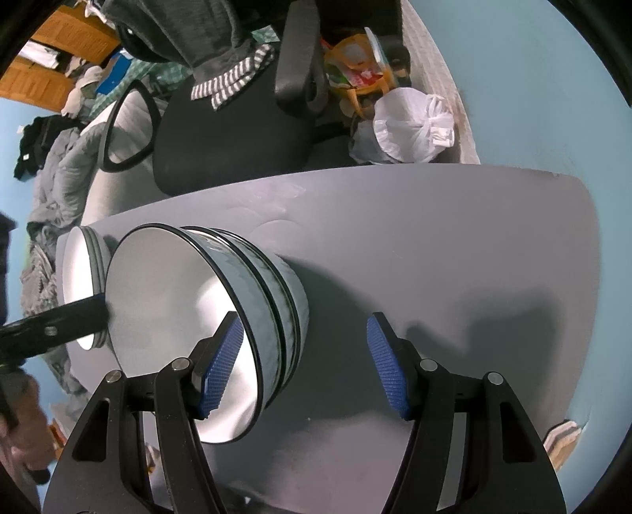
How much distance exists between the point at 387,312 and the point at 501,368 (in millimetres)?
104

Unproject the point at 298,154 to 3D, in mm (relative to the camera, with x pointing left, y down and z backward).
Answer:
(15, -181, -407)

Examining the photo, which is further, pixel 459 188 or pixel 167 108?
pixel 167 108

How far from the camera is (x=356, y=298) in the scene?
154 millimetres

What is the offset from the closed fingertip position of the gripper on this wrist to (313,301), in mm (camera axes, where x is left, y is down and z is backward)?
(-4, -6, -34)

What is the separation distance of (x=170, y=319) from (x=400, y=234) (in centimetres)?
15.8

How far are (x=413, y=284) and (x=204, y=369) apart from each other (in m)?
0.13

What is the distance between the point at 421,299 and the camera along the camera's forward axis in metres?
0.14

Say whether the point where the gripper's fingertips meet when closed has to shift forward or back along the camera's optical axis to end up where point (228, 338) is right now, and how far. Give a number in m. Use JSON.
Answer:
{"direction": "back", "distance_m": 0.035}

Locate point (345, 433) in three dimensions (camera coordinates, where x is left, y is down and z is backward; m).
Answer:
(-0.031, 0.142, -0.156)

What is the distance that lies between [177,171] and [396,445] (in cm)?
61.1

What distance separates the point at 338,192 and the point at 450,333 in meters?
0.12

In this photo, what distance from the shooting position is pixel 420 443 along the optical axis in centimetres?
4.4

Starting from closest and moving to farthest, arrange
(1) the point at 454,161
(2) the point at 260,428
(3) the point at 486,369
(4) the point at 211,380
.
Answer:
(4) the point at 211,380 → (3) the point at 486,369 → (2) the point at 260,428 → (1) the point at 454,161

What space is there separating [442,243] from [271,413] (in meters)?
0.19

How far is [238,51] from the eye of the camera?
38.8 centimetres

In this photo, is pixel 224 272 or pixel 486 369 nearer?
pixel 224 272

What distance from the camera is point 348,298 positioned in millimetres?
156

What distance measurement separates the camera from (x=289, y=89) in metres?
0.24

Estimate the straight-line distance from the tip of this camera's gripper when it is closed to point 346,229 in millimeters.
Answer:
65

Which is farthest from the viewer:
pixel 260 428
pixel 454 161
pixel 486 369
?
pixel 454 161

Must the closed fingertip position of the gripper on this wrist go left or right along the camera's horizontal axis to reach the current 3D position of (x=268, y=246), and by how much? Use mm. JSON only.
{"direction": "left", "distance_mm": 29}

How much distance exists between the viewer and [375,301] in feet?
0.49

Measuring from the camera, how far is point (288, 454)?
171 mm

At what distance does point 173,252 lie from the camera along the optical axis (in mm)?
121

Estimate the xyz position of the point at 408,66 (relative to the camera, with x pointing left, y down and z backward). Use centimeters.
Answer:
(-36.1, -67.1, -61.3)

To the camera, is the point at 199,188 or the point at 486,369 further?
the point at 199,188
